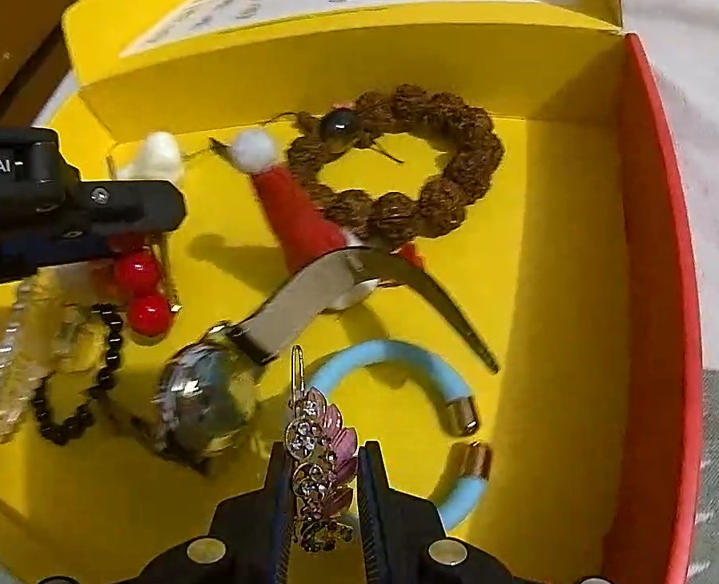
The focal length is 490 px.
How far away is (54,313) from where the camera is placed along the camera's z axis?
0.19 metres

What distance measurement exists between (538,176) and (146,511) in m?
0.21

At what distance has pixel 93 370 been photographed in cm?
20.4

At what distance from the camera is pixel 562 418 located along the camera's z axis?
0.15 m

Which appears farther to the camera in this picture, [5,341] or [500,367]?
[5,341]

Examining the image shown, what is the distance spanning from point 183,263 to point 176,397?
0.10 metres

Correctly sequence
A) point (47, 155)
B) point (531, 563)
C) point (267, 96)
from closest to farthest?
1. point (47, 155)
2. point (531, 563)
3. point (267, 96)

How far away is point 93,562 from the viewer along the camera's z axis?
6.02 inches

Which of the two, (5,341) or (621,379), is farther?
(5,341)

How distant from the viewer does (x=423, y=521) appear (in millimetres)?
86

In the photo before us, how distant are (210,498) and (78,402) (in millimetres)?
90

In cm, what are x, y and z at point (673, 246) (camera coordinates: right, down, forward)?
(8.5, -1.4, 11.4)

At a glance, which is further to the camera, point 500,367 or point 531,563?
point 500,367

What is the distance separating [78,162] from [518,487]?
319mm

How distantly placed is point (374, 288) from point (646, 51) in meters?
0.21

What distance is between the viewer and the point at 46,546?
0.525 ft

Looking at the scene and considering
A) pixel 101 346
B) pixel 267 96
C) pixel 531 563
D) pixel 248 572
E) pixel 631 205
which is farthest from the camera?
pixel 267 96

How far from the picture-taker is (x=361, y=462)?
108 millimetres

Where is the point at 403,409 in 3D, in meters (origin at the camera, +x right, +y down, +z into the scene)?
(0.015, 0.038, 0.159)

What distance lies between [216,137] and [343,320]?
0.16 metres

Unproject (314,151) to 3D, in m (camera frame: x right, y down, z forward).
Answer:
(-0.020, -0.063, 0.217)

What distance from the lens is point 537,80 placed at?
20.4 centimetres

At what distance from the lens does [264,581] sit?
0.222 feet
